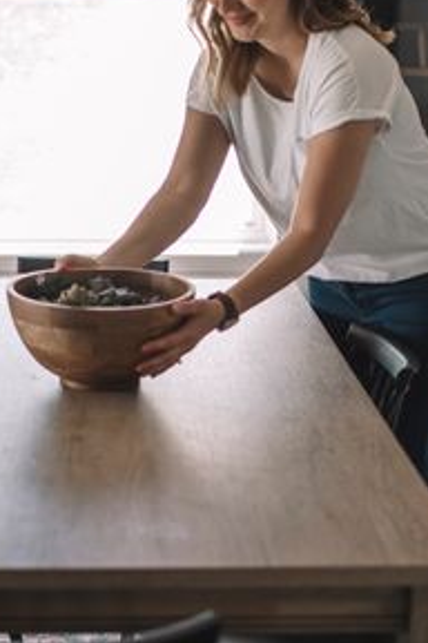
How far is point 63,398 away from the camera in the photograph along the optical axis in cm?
225

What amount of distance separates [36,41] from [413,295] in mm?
2060

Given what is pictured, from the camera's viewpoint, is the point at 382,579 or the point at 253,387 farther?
the point at 253,387

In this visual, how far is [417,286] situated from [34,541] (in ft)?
3.80

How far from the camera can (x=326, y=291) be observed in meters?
2.78

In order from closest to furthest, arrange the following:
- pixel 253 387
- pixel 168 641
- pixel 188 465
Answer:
pixel 168 641 < pixel 188 465 < pixel 253 387

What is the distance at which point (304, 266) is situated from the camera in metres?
2.38

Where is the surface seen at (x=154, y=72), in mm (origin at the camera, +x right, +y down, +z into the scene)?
(-173, -728, 4437)

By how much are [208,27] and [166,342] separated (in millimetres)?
695

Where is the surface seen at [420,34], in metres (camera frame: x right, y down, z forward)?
(0.55, -0.77, 4.10)

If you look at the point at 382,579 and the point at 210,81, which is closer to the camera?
the point at 382,579

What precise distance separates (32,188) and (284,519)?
282 cm

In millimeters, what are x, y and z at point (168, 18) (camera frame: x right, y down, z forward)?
(-133, -879, 4402)

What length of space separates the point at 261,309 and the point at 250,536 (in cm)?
122

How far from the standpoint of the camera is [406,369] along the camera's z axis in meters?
2.44

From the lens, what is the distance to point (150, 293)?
95.2 inches

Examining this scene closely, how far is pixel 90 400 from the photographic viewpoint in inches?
88.6

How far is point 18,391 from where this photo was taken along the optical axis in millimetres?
2285

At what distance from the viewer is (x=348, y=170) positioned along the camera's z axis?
2401mm

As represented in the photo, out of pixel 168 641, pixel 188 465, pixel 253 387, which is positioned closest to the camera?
pixel 168 641

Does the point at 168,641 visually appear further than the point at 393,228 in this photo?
No

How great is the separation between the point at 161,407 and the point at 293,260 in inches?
12.7

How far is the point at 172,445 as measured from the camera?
205 centimetres
